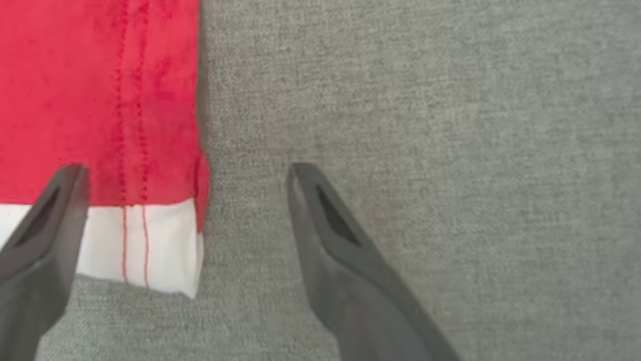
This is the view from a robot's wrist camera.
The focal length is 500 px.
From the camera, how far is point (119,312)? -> 126 millimeters
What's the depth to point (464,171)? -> 124 millimeters
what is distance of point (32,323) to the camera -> 71 millimeters
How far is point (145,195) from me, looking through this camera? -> 118 millimeters
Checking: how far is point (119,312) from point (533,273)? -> 99 millimeters
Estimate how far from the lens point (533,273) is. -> 127 millimeters
